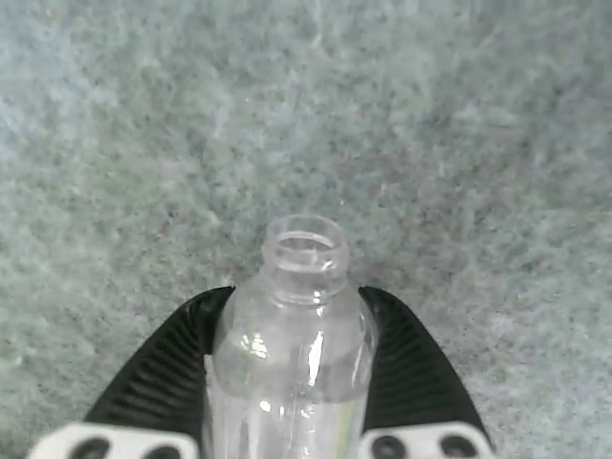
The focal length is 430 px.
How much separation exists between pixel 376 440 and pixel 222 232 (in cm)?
7.1

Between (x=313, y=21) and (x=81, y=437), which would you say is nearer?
(x=81, y=437)

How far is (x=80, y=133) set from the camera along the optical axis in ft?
0.380

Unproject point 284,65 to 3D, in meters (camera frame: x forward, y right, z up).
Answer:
(0.106, -0.007, 0.041)

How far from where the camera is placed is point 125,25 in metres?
0.104

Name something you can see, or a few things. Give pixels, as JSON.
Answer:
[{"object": "clear bottle", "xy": [306, 336]}]

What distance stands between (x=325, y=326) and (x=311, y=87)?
0.209ft

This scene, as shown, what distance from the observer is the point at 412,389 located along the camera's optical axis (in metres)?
0.091

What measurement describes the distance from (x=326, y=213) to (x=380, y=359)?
0.139 feet

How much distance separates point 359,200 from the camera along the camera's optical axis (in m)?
0.120

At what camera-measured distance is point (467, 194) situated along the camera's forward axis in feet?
0.387

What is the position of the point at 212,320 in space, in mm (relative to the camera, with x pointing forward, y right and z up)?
(113, -27, -24)

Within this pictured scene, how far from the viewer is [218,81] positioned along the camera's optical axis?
0.356 ft

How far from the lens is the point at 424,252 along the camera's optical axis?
0.413 ft

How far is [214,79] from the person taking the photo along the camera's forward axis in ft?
0.355

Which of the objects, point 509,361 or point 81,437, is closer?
point 81,437

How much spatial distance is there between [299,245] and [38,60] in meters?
0.081
